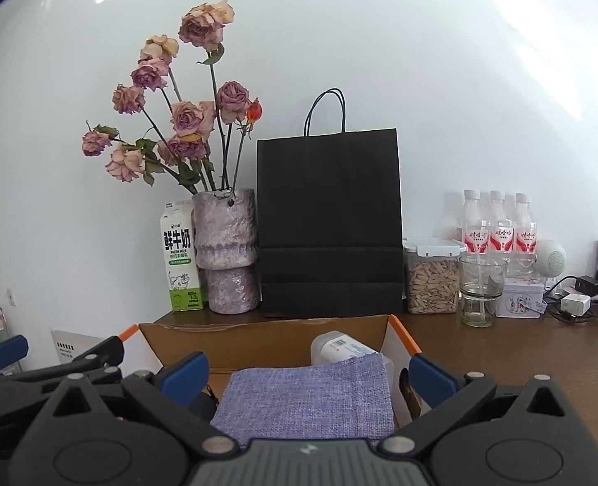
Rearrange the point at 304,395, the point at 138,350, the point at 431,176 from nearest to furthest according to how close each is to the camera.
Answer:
the point at 304,395
the point at 138,350
the point at 431,176

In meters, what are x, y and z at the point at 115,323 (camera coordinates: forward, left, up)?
(0.809, 0.572, -0.230)

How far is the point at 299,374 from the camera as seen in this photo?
0.24m

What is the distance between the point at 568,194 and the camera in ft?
1.64

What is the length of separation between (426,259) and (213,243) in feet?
1.25

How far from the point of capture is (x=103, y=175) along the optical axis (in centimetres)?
74.4

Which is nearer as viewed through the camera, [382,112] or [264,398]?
[264,398]

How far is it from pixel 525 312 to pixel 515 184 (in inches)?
10.86

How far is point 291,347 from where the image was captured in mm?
350

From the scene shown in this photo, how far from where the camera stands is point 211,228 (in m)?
0.56

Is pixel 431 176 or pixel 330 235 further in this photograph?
pixel 431 176

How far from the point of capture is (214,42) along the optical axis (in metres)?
0.37

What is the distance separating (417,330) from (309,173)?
0.32m

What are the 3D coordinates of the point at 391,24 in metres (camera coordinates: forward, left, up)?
(0.538, -0.196, 0.499)

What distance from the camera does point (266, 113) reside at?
2.051 feet

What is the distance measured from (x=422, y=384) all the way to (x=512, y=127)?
2.171 ft

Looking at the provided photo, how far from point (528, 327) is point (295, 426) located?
0.45 meters

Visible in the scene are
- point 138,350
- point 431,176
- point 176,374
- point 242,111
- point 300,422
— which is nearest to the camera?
point 176,374

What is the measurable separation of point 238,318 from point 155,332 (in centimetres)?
22.3

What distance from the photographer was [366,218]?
0.51m

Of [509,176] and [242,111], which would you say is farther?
[509,176]

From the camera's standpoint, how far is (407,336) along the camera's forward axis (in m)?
0.28

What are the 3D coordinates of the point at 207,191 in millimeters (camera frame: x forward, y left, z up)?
(550, 169, 98)
